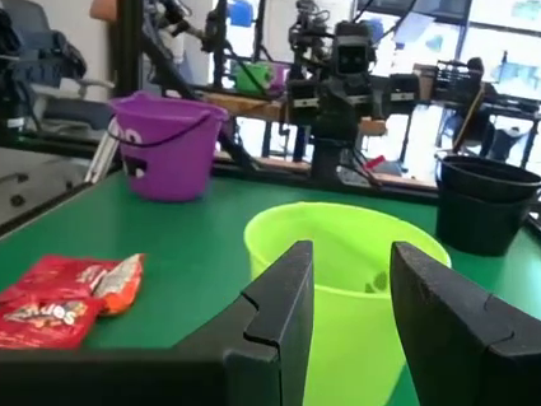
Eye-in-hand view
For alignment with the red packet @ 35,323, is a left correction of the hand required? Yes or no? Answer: Yes.
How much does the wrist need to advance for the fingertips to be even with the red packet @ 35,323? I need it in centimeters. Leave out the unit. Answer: 16.2
